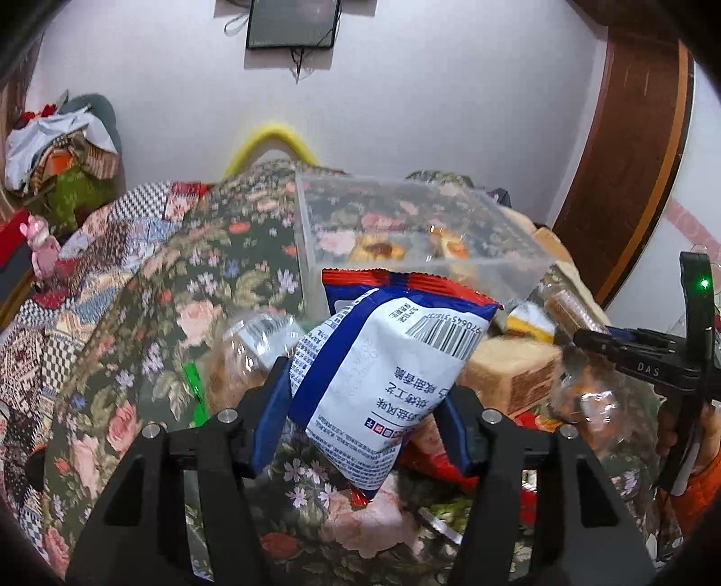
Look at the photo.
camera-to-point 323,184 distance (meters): 0.28
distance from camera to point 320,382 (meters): 0.09
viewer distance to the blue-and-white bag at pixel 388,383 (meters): 0.09
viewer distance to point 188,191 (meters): 0.69
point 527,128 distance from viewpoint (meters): 1.34
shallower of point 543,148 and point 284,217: point 284,217
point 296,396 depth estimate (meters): 0.10
